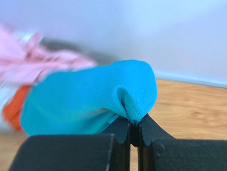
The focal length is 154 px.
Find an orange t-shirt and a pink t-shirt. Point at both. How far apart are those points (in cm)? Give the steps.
Orange t-shirt: pixel (12, 110), depth ≈ 38.4 cm
Pink t-shirt: pixel (25, 64), depth ≈ 41.4 cm
Offset across the image ≈ 12.2 cm
Depth offset = 41.4 − 38.4 = 3.0 cm
Distance = √(offset across the image² + depth offset²) = √(12.2² + 3.0²) = 12.6 cm
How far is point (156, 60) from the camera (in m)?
0.604
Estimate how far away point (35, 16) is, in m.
0.419
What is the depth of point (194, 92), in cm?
69.6
